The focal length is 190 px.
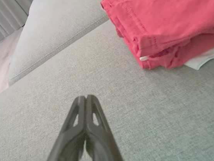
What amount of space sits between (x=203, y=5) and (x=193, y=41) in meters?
0.03

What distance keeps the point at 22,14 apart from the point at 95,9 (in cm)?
321.7

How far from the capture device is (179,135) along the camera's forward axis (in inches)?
6.30

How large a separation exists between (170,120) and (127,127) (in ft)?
0.13

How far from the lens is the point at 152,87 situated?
20.5cm

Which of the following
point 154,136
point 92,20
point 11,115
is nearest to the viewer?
point 154,136

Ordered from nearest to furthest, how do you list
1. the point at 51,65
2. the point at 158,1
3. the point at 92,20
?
the point at 158,1 < the point at 51,65 < the point at 92,20

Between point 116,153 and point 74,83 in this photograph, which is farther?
point 74,83

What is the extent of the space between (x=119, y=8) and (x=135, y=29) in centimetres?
3.6

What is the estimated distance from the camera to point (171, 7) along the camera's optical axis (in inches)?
7.68

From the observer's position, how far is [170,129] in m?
0.17

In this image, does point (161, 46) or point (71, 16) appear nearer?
point (161, 46)

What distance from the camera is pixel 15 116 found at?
0.29 m

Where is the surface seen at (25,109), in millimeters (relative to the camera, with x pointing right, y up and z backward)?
(-128, -45, -287)

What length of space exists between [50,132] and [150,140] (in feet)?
0.39

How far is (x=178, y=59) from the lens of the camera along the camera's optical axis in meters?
0.20

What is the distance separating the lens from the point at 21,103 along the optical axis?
0.31 meters

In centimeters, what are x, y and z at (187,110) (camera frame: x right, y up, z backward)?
(6.8, -2.6, -17.2)

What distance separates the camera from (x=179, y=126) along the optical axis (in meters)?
0.17

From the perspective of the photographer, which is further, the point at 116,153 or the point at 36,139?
the point at 36,139

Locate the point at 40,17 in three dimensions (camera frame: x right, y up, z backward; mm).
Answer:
(-316, 302, -891)

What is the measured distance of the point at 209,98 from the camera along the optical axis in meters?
0.17

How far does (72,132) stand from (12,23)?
12.517ft
